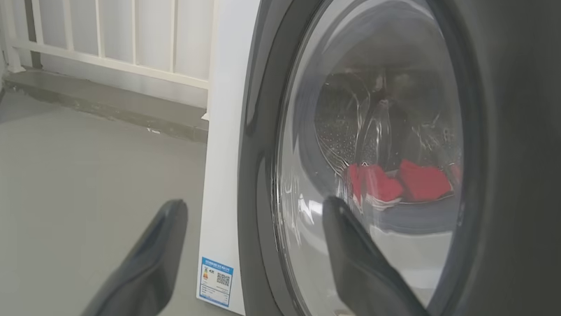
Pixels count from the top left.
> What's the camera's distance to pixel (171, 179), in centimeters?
Approximately 106 centimeters.
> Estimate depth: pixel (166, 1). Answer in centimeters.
Roughly 113 centimeters from the viewpoint.
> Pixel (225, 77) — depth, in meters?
The camera is 0.48 meters from pixel (225, 77).
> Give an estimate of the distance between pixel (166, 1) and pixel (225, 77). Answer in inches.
Looks like 33 inches.
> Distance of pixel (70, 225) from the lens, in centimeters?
Maybe 81 centimeters.
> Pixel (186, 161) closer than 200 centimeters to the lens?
Yes.
